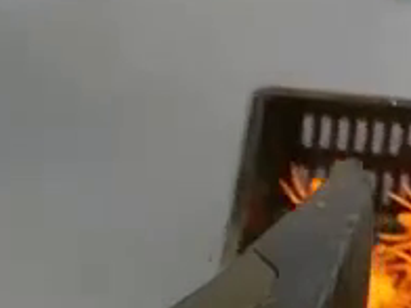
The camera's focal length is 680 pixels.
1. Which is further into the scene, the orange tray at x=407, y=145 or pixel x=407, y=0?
Pixel x=407, y=0
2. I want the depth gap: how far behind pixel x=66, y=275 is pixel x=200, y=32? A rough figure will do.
12 cm
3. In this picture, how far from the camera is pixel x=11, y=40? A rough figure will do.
38 cm
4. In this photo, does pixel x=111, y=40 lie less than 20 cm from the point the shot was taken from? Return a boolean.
False
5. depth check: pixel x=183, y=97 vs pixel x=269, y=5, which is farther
Pixel x=269, y=5
